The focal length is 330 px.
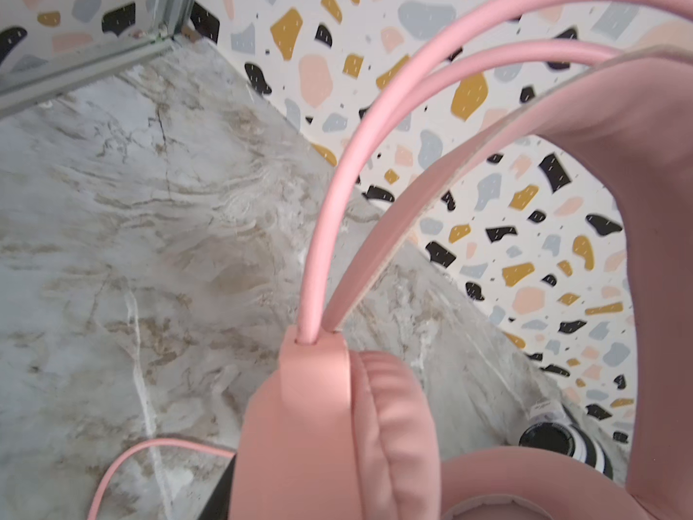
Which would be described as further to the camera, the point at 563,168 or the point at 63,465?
the point at 563,168

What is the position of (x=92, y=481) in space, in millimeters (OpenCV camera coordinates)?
(-154, 125, 174)

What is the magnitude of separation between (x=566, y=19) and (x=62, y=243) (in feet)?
1.73

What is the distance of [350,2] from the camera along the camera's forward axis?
0.43 meters

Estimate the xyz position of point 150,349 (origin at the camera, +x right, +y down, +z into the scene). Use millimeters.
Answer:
(-148, 63, 229)

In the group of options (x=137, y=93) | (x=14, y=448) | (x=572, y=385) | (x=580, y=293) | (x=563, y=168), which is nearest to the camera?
(x=14, y=448)

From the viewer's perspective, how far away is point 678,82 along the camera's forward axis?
0.363 ft

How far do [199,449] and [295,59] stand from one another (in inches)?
18.36

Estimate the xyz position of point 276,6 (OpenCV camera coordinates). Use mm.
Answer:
(-93, -304, 445)

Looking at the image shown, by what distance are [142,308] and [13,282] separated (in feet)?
0.26

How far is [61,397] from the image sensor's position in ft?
0.60

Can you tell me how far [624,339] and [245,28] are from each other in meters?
0.77

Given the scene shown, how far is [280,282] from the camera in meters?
0.34

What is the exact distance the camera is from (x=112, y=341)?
0.708 feet

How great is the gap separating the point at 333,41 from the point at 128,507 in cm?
50.5

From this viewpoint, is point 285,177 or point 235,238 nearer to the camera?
point 235,238

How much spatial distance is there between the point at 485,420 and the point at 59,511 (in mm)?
474

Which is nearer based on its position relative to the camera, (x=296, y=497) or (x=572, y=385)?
(x=296, y=497)

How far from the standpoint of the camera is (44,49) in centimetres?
32.7

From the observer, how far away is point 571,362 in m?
0.68

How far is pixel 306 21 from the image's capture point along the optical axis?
44.8 cm

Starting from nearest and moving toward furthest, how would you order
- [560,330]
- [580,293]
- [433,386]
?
[433,386]
[580,293]
[560,330]

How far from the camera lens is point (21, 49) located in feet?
1.00
